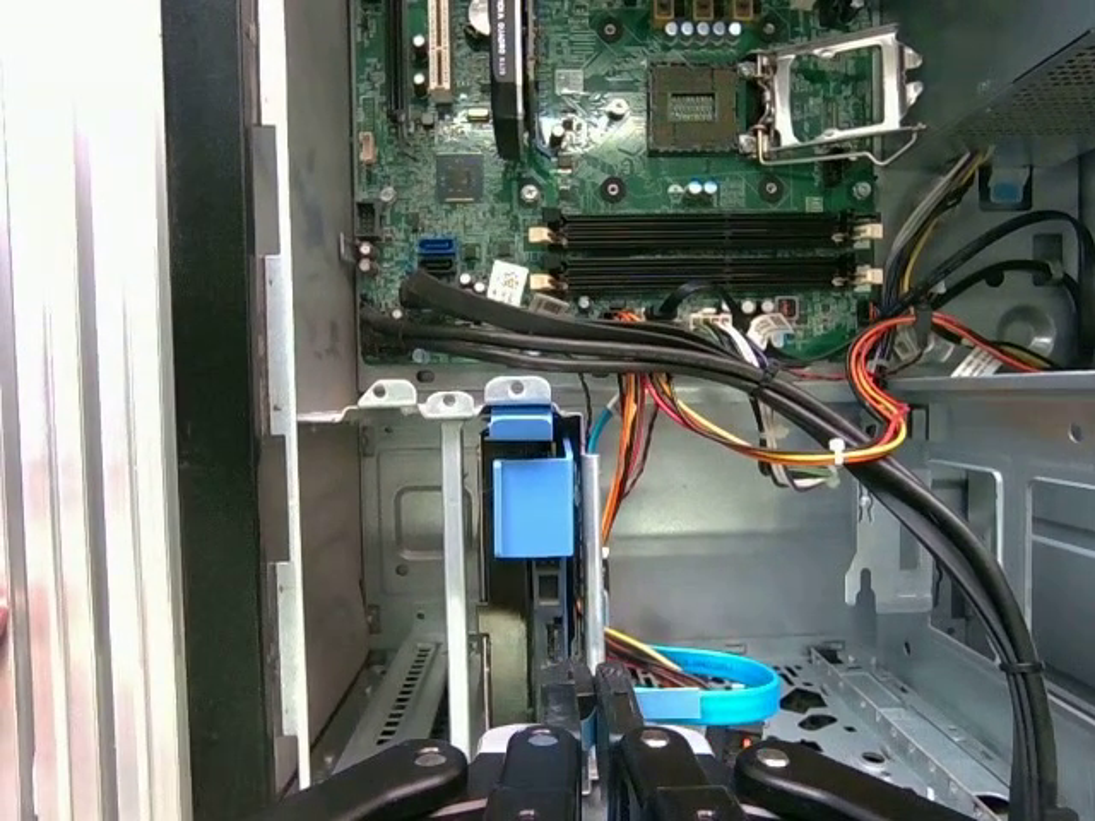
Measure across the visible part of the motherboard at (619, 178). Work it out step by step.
Real span ≈ 24.5 cm
Endpoints: (356, 178), (875, 178)
Span in the image = 875 − 356 = 519 px
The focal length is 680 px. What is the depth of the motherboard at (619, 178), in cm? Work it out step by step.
Depth = focal length × real span / span in the image = 680 × 24.5 / 519 = 32.1 cm
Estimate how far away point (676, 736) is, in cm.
11.5
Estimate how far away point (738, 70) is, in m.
0.315
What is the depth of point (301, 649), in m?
0.171
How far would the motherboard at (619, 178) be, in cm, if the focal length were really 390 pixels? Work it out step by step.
Depth = focal length × real span / span in the image = 390 × 24.5 / 519 = 18.4 cm
